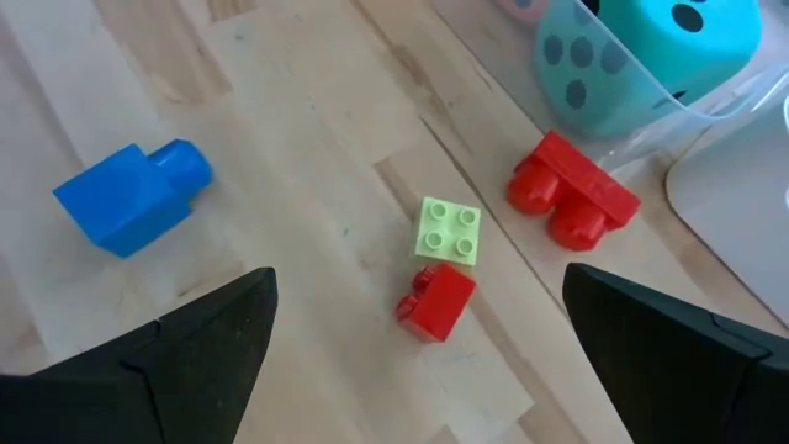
Input: To line the light green block near x=448, y=236 up horizontally with the blue block near x=125, y=199 in the image, which way should it slide, left or right?
Output: Left
Input: Which half of the picture (left or right) would you mask so that the blue block near x=125, y=199 disappears?
Output: Left
Input: To turn away from the red block near x=557, y=180, should the wrist camera pan right or left?
Output: Left
Input: Sweeping right in the camera image, does the gripper travel away from or toward the red block near x=557, y=180?
Output: Toward
